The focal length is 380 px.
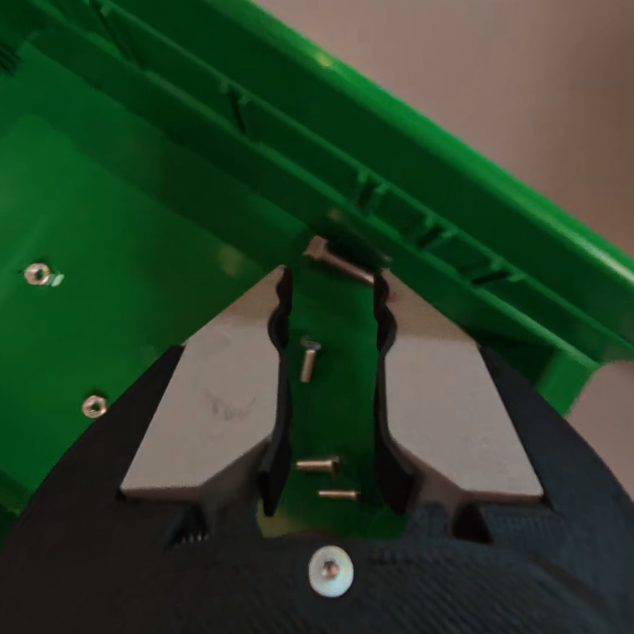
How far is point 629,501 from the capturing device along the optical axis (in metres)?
0.060

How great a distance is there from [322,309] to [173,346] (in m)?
0.096

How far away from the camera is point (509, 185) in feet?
0.271

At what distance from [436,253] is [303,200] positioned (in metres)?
0.059

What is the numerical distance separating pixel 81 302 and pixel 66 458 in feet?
0.438

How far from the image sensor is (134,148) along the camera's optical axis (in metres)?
0.182

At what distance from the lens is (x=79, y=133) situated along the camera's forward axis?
0.182 m

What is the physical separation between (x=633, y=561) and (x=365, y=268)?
135 millimetres

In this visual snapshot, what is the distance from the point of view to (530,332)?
5.32 inches

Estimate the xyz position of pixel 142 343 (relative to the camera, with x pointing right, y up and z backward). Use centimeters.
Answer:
(-8.0, -1.2, -18.3)

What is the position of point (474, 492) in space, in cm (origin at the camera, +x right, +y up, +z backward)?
(2.6, -2.9, -6.3)

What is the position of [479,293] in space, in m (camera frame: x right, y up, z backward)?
(0.059, 0.009, -0.133)

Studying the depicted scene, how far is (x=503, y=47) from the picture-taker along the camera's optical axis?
0.603 feet

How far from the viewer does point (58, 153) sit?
182mm

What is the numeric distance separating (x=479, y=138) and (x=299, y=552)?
19.8cm

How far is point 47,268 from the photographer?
180 millimetres

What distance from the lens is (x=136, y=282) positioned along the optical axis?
183 mm
